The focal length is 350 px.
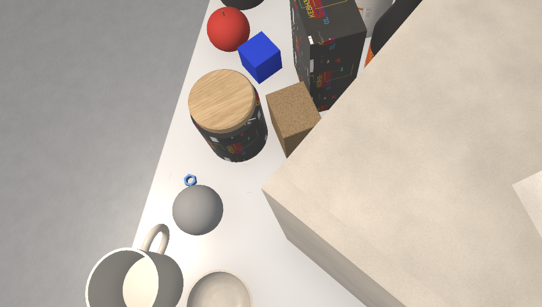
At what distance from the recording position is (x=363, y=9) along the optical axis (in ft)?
1.663

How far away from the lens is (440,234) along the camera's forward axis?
0.199 m

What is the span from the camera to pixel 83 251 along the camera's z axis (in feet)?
4.039

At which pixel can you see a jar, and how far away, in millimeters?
[229, 114], 417 millimeters

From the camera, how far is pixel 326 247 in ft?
0.754

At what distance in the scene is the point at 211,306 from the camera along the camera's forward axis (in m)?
0.454

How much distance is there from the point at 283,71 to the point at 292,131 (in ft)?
0.550

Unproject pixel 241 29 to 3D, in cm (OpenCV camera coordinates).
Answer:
(-4.4, -19.0, 54.2)

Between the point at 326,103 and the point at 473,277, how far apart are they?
353 mm

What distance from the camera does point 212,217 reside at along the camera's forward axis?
446 mm

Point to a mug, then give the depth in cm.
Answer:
(136, 276), 47.6 cm

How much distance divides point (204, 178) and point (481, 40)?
15.16 inches

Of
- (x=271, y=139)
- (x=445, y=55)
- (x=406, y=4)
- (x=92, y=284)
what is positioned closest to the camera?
(x=445, y=55)

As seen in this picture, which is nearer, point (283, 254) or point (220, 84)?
point (220, 84)

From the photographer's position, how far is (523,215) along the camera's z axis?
0.198 metres

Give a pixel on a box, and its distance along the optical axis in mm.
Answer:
(326, 47), 388 mm

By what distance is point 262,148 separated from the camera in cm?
51.7

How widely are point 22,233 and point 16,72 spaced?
71.1 centimetres

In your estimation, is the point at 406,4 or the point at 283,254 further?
the point at 283,254

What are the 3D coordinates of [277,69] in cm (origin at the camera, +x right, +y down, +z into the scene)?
(1.0, -13.3, 56.1)
